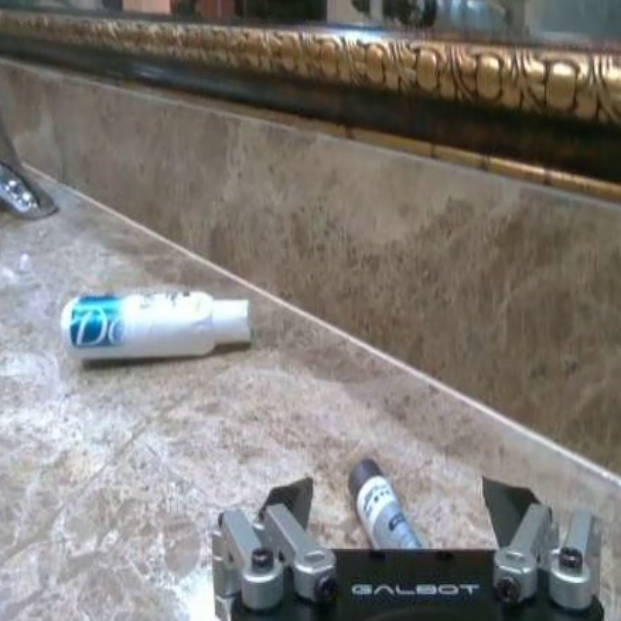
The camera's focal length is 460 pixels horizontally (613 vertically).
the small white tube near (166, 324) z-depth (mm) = 362
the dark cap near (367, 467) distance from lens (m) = 0.260
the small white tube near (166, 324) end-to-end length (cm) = 14.0
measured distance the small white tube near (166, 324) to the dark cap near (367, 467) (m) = 0.201
